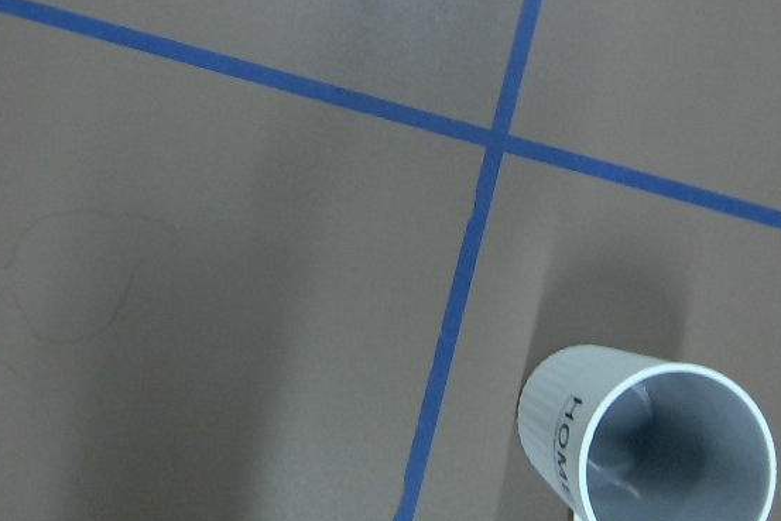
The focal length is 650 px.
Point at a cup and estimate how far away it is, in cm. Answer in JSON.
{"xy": [653, 446], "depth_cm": 33.6}
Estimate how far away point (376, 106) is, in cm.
34.6
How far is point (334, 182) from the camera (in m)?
0.342
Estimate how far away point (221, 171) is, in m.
0.338
